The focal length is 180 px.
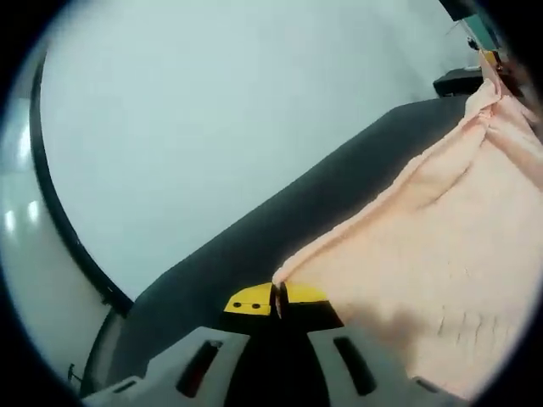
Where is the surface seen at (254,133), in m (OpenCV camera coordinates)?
(-0.052, -0.166, 0.406)

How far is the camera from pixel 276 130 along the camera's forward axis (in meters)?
0.42

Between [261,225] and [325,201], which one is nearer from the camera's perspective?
[325,201]

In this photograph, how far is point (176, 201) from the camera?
1.212ft

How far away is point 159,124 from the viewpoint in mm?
319

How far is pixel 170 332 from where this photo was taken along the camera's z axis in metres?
0.17

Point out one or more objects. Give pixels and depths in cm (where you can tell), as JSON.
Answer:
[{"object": "pink towel", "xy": [441, 246]}, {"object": "black table", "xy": [280, 220], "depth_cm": 30.1}]

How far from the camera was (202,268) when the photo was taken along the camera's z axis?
30.6 centimetres

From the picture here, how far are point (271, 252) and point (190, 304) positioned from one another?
0.498 ft

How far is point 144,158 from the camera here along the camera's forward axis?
32.3cm

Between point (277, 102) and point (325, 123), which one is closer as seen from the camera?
point (277, 102)

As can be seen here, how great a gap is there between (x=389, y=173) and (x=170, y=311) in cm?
41.0

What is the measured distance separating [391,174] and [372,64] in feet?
2.11

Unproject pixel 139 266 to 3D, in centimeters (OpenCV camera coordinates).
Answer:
(-36.1, 16.8, 35.3)

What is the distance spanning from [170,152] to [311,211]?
32.6 centimetres

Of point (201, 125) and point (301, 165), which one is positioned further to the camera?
point (301, 165)

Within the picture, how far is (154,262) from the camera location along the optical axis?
0.37 meters

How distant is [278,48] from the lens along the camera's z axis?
0.37 m
